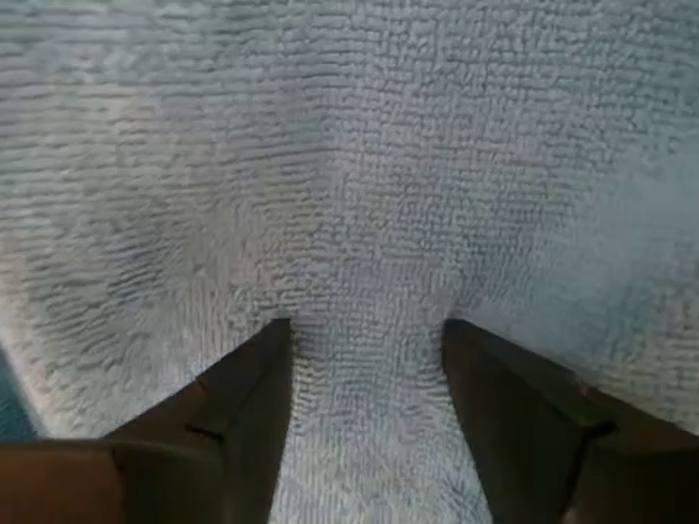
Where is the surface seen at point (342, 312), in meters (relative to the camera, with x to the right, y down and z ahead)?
(-0.002, 0.011, 0.106)

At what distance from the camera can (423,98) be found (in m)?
0.086

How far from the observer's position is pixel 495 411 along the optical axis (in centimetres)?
8.4

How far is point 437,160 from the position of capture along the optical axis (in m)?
0.091

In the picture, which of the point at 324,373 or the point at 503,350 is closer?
the point at 503,350

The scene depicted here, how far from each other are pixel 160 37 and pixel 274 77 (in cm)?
2.2

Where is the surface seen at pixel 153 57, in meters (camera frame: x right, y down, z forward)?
(-0.036, -0.037, 0.085)

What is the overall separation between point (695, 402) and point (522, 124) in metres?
0.073

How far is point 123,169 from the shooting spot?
92 mm

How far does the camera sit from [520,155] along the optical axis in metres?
0.090

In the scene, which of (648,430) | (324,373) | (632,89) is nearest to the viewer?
(648,430)

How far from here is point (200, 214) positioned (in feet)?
0.320

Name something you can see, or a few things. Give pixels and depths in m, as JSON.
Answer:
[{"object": "teal towel", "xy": [367, 173], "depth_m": 0.092}]

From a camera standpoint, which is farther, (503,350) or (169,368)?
(169,368)

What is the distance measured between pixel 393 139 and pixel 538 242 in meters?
0.036

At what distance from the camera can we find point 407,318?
0.348 feet

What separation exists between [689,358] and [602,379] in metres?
0.017

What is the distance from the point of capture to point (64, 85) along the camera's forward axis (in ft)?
0.281
